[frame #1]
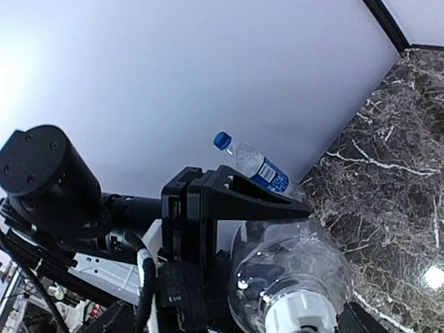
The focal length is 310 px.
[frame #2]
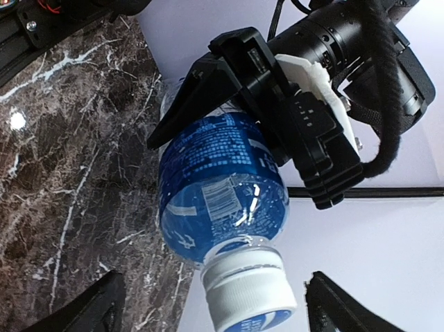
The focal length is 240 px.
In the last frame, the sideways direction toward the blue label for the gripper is right.
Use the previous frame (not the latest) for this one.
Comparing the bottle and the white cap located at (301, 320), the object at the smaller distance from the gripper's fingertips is the white cap.
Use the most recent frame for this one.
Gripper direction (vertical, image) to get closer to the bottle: up.
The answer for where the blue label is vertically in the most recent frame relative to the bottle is down.
